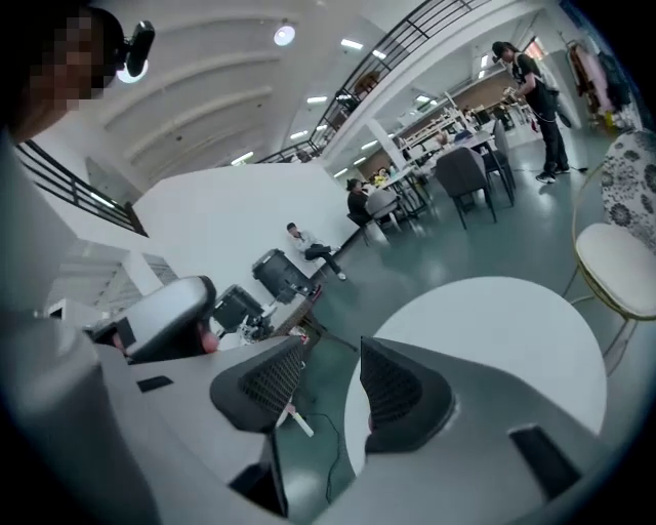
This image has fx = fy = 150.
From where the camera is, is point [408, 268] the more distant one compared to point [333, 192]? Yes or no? No.
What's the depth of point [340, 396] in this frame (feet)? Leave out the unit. 3.0
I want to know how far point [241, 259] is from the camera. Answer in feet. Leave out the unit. 8.2
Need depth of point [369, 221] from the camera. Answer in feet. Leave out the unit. 8.5
